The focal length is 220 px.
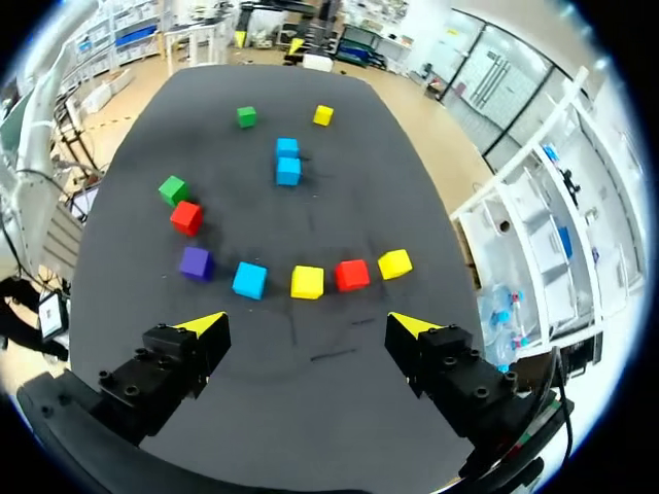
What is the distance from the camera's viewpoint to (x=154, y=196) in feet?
0.854

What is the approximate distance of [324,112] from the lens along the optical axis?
0.398 metres

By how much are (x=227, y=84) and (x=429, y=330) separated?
0.636 meters

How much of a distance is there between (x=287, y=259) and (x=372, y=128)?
1.296 feet

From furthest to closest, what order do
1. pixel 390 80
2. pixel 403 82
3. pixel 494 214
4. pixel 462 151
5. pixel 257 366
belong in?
pixel 403 82, pixel 390 80, pixel 462 151, pixel 494 214, pixel 257 366

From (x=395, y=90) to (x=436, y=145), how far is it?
143.3cm

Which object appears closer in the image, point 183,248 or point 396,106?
point 183,248

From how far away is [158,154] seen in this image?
0.292 metres

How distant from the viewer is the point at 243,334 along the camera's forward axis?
219mm

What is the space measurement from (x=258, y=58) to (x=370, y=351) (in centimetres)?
356.9

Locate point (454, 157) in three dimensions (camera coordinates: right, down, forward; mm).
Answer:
(1730, -1009, 2155)

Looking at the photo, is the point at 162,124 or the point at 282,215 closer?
the point at 282,215

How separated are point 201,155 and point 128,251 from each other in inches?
7.66

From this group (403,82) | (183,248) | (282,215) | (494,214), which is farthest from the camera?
(403,82)

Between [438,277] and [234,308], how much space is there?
31.2 cm

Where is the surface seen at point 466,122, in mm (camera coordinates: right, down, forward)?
(2770, -2123, 2816)

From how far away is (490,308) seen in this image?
2.491ft

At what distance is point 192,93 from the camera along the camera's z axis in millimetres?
393

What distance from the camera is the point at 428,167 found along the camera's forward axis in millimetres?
1846

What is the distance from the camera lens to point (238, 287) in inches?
8.36

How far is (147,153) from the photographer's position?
0.944 ft

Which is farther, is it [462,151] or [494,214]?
[462,151]

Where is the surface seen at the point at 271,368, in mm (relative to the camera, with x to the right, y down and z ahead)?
(-49, 145, 209)
